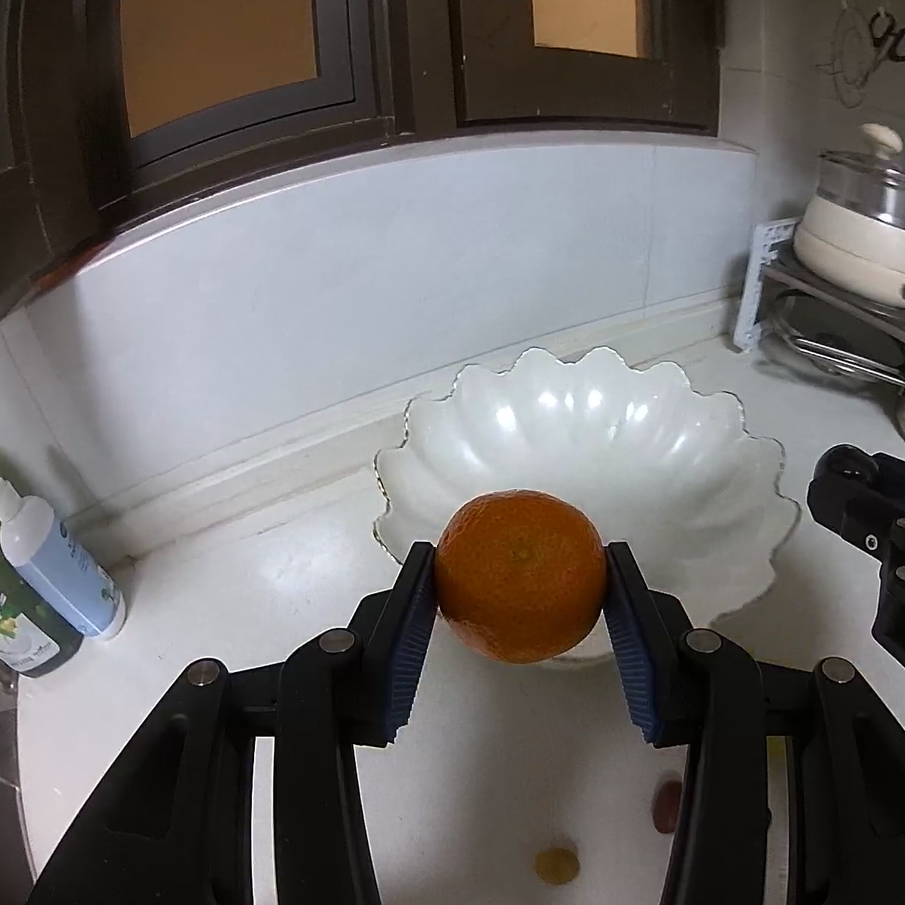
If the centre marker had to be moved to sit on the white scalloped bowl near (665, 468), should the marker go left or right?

right

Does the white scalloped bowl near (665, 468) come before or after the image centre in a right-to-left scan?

before

